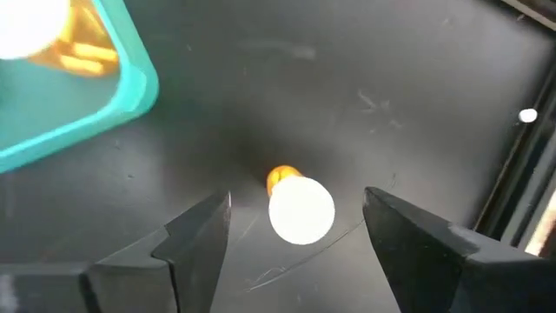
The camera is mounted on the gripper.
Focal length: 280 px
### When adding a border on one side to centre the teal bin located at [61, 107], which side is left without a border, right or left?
right

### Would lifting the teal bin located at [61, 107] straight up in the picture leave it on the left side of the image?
yes

